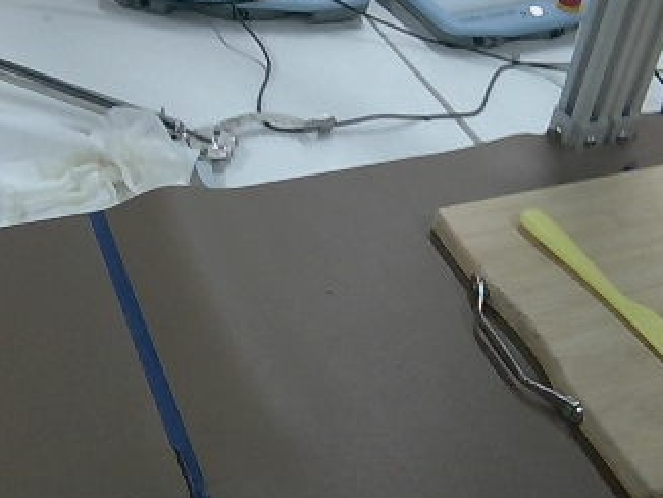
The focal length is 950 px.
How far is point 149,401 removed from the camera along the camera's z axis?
516mm

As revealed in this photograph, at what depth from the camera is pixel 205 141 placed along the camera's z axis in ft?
2.800

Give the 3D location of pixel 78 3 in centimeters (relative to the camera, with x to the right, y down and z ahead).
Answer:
(-28.3, -27.5, 104.5)

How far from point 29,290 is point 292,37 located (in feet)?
1.840

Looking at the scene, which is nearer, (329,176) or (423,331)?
(423,331)

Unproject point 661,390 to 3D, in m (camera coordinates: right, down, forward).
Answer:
(0.186, 0.080, 0.543)

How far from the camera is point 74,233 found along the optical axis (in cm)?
60.8

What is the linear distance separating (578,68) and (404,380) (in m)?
0.300

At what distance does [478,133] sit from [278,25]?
0.902ft

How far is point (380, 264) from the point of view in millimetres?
621

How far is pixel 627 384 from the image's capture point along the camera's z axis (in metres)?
0.543

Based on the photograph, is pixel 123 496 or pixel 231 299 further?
pixel 231 299

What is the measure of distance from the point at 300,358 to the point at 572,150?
12.14 inches

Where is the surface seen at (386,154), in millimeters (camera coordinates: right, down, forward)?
(53, -91, 904)

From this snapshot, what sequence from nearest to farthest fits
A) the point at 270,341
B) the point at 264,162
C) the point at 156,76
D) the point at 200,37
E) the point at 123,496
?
the point at 123,496 → the point at 270,341 → the point at 264,162 → the point at 156,76 → the point at 200,37

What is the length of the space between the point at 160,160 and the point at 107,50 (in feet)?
0.769

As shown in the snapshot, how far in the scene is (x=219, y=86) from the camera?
95.0cm

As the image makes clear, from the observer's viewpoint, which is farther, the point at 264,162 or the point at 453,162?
the point at 264,162

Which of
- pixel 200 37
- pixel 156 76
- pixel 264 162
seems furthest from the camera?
pixel 200 37

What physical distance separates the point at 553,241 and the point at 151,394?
276 millimetres

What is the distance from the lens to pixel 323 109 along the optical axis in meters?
0.945

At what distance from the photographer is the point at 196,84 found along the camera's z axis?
949 millimetres

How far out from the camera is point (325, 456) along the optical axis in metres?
0.504
